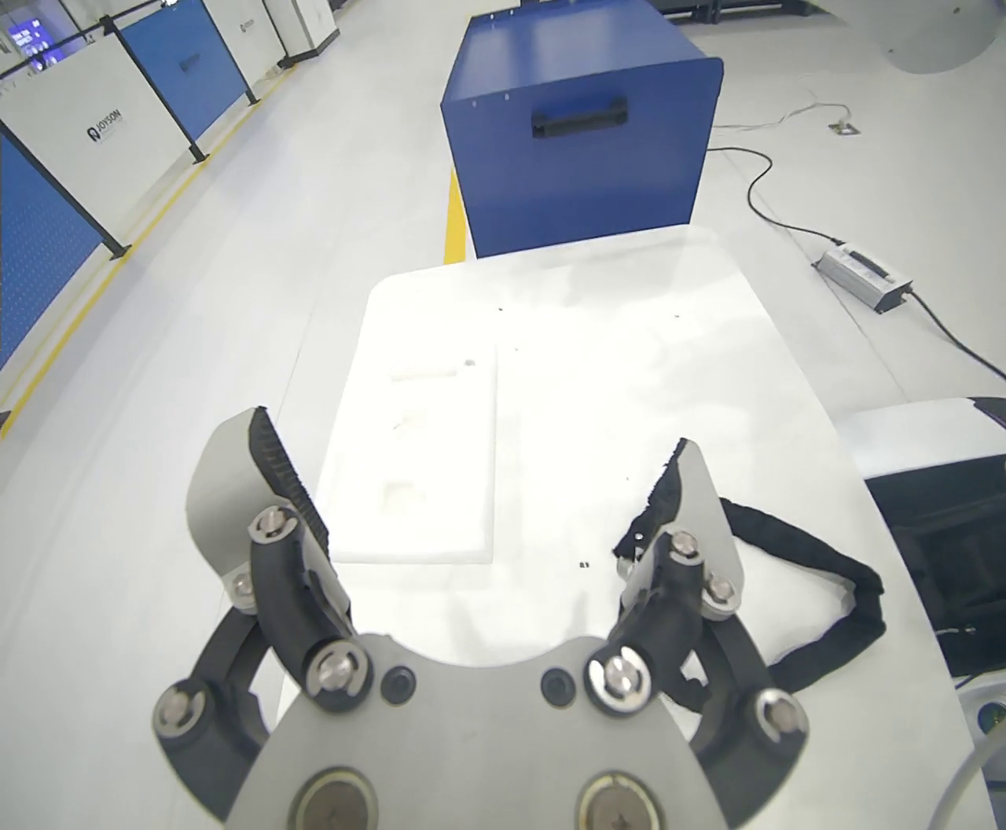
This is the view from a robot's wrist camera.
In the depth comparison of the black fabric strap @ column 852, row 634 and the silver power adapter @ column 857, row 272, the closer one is the black fabric strap.
